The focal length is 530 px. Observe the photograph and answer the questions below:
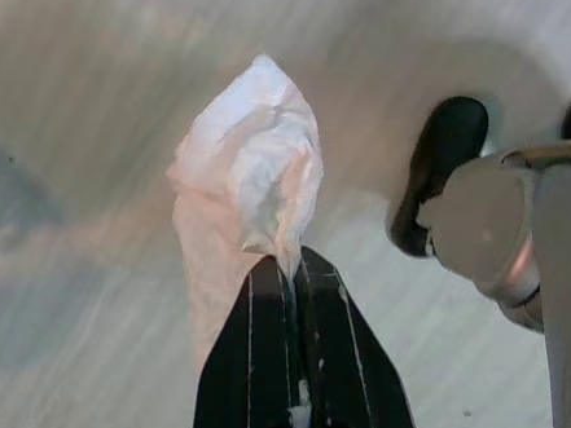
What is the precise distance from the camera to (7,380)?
0.686 m

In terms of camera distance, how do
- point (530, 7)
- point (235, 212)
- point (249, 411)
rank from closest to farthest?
point (249, 411) → point (235, 212) → point (530, 7)

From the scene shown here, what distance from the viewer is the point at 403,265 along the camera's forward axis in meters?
0.617

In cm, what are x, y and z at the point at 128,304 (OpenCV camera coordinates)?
(-19.5, 11.3, 65.5)

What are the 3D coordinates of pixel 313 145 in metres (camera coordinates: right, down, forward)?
(0.006, -0.015, 0.111)

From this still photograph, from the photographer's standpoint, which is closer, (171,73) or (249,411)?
(249,411)

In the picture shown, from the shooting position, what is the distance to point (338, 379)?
0.073 meters

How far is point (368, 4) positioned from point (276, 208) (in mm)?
507

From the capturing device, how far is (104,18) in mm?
565

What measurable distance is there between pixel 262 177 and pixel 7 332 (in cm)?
68.4

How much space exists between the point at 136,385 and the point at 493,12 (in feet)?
1.997

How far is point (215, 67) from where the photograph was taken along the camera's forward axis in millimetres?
575

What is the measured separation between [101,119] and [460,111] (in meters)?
0.399

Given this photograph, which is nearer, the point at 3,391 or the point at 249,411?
the point at 249,411

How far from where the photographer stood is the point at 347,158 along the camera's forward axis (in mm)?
593

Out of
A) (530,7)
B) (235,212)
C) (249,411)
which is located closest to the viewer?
(249,411)

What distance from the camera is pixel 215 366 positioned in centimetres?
7.5

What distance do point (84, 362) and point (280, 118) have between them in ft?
2.136

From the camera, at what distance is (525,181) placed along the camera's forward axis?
0.262 metres

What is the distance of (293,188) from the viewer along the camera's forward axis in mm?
106

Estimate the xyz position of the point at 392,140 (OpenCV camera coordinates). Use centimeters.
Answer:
(11.8, -8.2, 58.8)

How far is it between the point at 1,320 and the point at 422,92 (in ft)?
1.926

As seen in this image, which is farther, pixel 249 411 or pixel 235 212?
pixel 235 212
